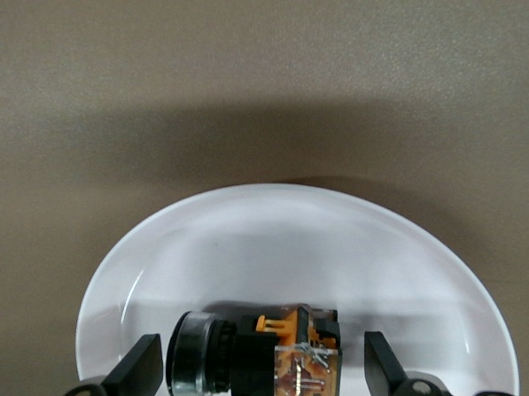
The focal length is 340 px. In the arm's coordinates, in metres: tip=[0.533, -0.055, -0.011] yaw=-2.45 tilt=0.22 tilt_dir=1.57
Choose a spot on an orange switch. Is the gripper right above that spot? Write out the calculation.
Orange switch: pixel (267, 367)
Going straight down, the gripper lands at: (262, 338)
Gap right in the picture ≈ 0.008 m
Gap up in the picture ≈ 0.011 m (measured in the arm's xy plane; from this camera angle, the point appears below the landing spot)
Picture right, in the arm's axes = (cos(yaw), sin(yaw)) = (cos(-2.45), sin(-2.45)) = (-0.770, -0.638)
Picture up, in the arm's axes = (-sin(yaw), cos(yaw)) = (0.638, -0.770)
Move = gap right * picture right + gap up * picture up = 0.008 * (-0.770, -0.638) + 0.011 * (0.638, -0.770) = (0.001, -0.014) m
Target = tip + move = (0.533, -0.055) + (0.001, -0.014) = (0.534, -0.069) m
Length of the move = sqrt(0.001^2 + (-0.014)^2) = 0.014 m
Lined up (within 0.02 m)? 0.014 < 0.02, so yes
